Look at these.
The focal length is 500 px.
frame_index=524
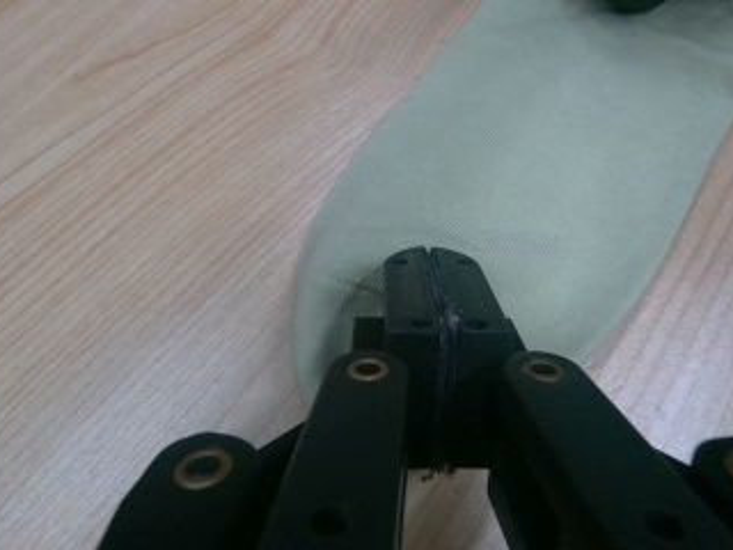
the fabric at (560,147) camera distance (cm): 12.8
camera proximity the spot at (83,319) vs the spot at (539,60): spot at (83,319)
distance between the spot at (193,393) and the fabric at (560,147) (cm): 10.8
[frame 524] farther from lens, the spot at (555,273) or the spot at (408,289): spot at (555,273)
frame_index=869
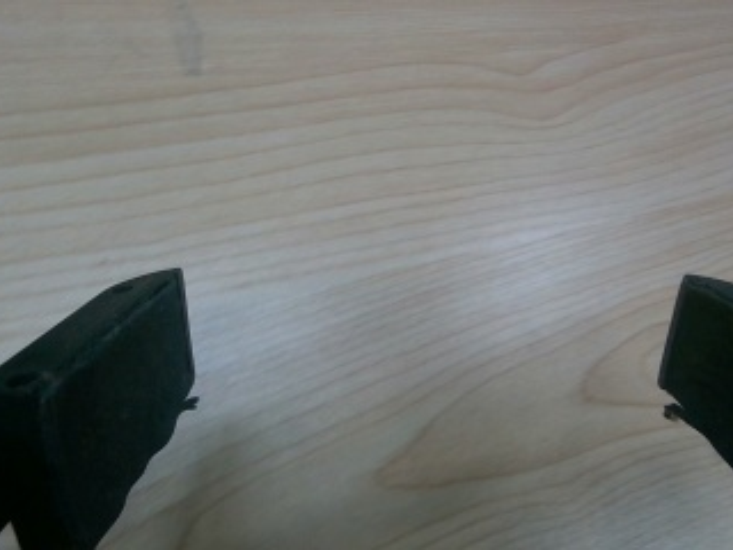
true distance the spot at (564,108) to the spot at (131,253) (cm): 15.3
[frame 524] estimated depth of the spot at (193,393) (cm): 10.7
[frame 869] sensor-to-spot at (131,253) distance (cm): 13.2
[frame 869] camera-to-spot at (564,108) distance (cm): 18.0
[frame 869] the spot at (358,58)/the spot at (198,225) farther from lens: spot at (358,58)
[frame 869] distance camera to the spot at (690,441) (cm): 12.1
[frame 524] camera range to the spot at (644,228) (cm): 12.0
